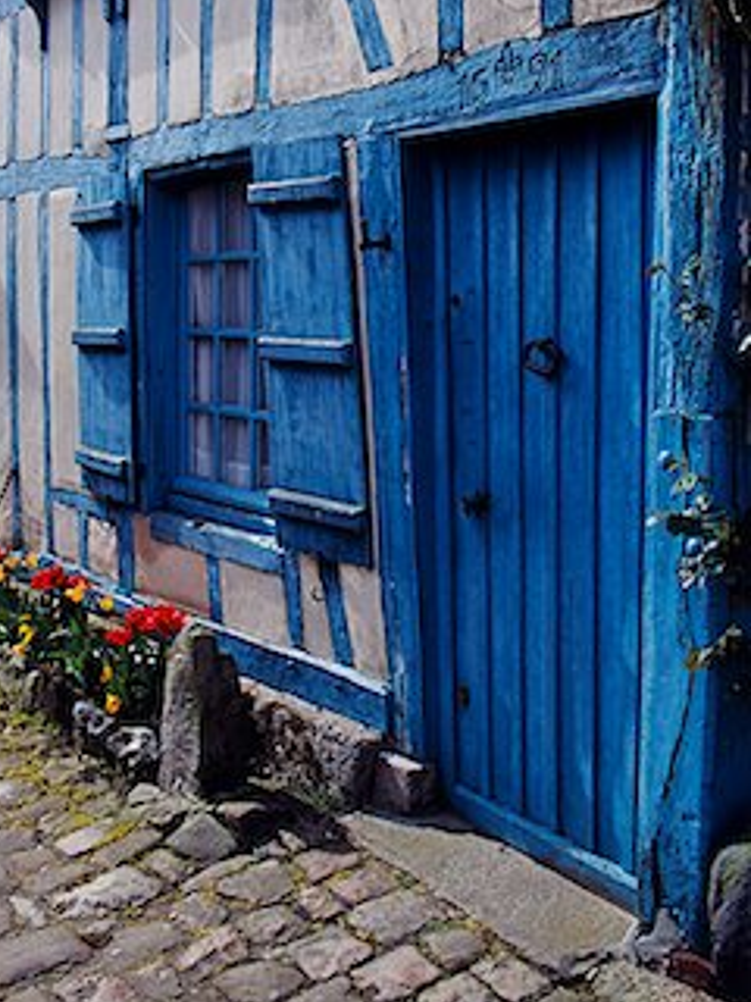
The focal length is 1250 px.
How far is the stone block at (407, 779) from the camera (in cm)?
382.1
